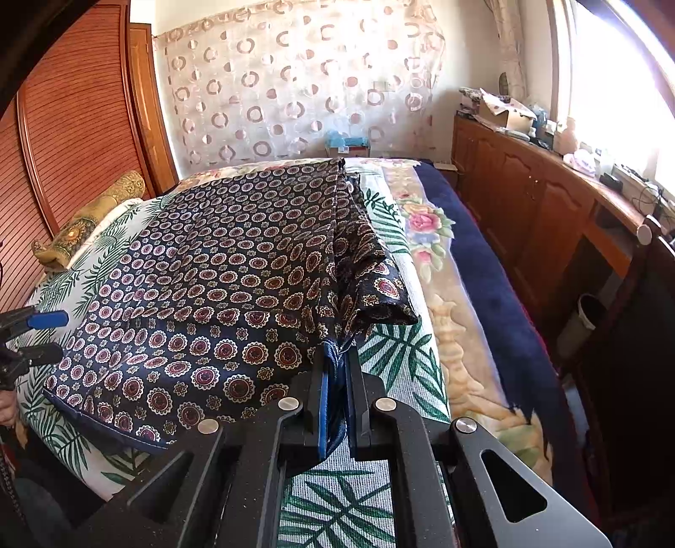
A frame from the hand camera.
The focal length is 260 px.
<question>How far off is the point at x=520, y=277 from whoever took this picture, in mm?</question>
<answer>The point at x=520, y=277 sits about 1110 millimeters away.</answer>
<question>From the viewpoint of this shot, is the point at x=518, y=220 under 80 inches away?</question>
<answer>yes</answer>
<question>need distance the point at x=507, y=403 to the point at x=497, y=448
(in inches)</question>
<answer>roughly 15.7 inches</answer>
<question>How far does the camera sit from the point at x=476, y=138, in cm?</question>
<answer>The camera is 136.3 centimeters from the point at x=476, y=138.</answer>
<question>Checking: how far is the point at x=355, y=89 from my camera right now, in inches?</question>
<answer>59.9 inches.</answer>
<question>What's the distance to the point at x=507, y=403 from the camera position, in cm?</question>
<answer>Looks like 33.2 centimeters.</answer>
